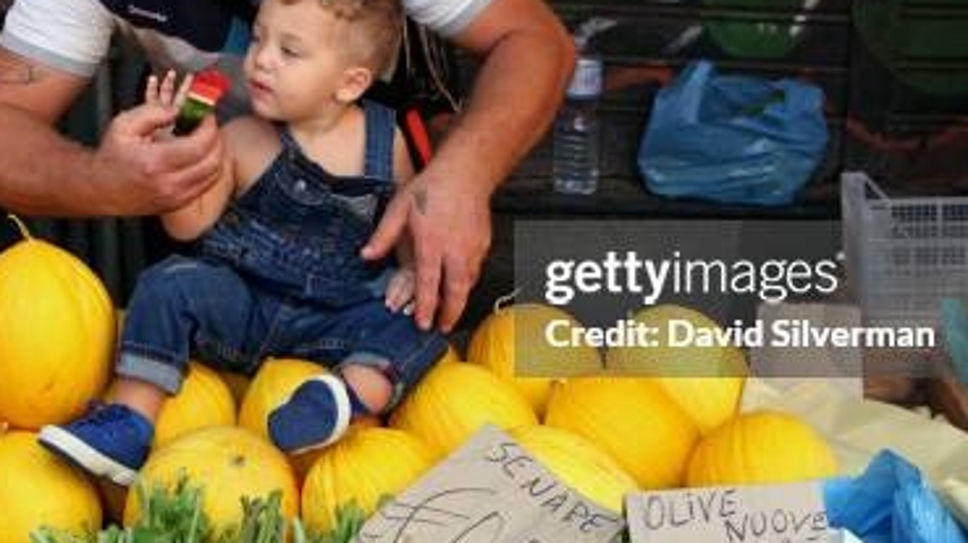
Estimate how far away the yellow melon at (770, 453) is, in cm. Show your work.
Edge pixels: (686, 469), (838, 463)
Actual size ≈ 20.2 cm
Size in pixels = √((838 − 686)² + (469 − 463)²) = 152 px
Focal length ≈ 1490 px
Distance = focal length × actual size / size in pixels = 1490 × 20.2 / 152 = 198.0 cm
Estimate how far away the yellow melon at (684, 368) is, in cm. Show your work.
Edge pixels: (620, 323), (740, 403)
Actual size ≈ 22.2 cm
Size in pixels = √((740 − 620)² + (403 − 323)²) = 144 px
Distance = focal length × actual size / size in pixels = 1490 × 22.2 / 144 = 229.7 cm
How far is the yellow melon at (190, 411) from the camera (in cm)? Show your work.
Edge pixels: (156, 419), (237, 419)
Actual size ≈ 11.8 cm
Size in pixels = 237 − 156 = 81 px
Distance = focal length × actual size / size in pixels = 1490 × 11.8 / 81 = 217.1 cm
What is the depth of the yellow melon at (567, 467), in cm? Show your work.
Edge pixels: (512, 431), (622, 510)
Actual size ≈ 17.7 cm
Size in pixels = √((622 − 512)² + (510 − 431)²) = 135 px
Distance = focal length × actual size / size in pixels = 1490 × 17.7 / 135 = 195.4 cm
